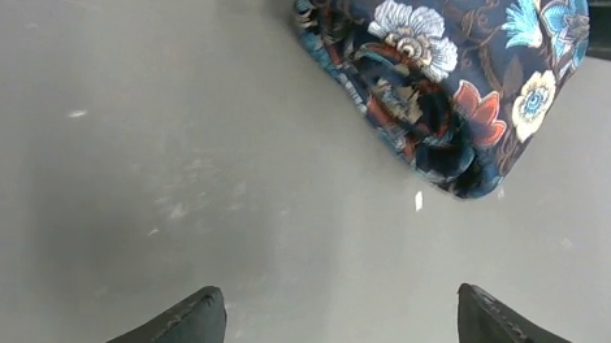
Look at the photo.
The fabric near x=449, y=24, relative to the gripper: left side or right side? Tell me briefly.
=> Going by the photo, right.
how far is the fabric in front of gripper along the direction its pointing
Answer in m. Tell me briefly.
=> 0.058 m.
